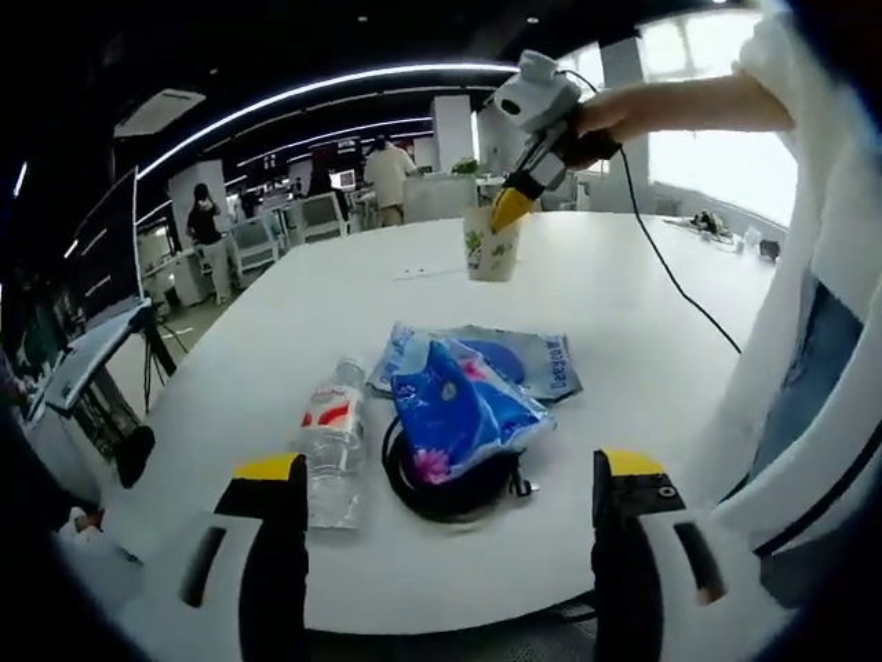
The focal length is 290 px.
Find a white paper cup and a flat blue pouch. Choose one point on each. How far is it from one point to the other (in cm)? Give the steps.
White paper cup: at (492, 251), depth ≈ 29.6 cm
Flat blue pouch: at (538, 363), depth ≈ 30.3 cm
Difference in the image plane ≈ 12.9 cm
Depth difference = 30.3 - 29.6 = 0.7 cm
Distance = √(difference in the image plane² + depth difference²) = √(12.9² + 0.7²) = 12.9 cm
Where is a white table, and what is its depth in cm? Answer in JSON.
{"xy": [276, 346], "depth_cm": 40.8}
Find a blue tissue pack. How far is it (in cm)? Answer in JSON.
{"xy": [462, 408], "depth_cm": 22.4}
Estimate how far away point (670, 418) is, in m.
0.22
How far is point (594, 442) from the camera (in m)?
0.22
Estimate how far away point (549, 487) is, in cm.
19.2
